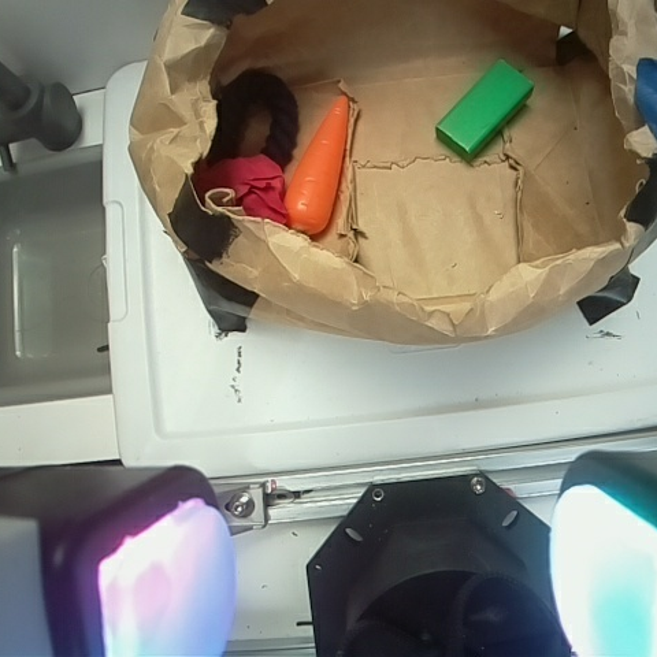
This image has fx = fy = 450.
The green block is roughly 31 mm across.
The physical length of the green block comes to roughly 67 mm.
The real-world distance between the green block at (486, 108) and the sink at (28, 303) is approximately 368 mm.
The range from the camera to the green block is 277 mm.
